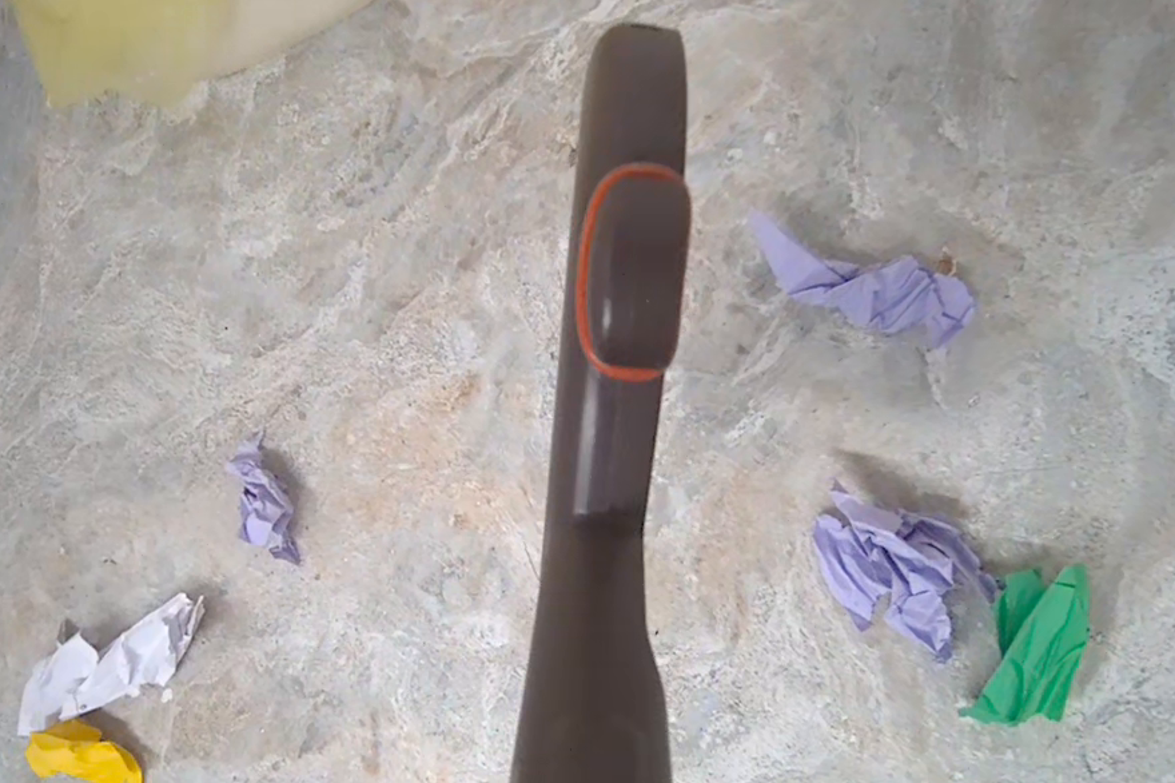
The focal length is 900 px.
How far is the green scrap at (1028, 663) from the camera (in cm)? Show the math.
True span ≈ 5.2 cm
Edge pixels: (1011, 723), (1053, 581)
Span in pixels = √((1053 − 1011)² + (723 − 581)²) = 148 px
Depth = focal length × true span ÷ span in pixels = 900 × 5.2 ÷ 148 = 31.6 cm
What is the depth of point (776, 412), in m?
0.390
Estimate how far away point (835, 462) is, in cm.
37.9
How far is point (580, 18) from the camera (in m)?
0.439
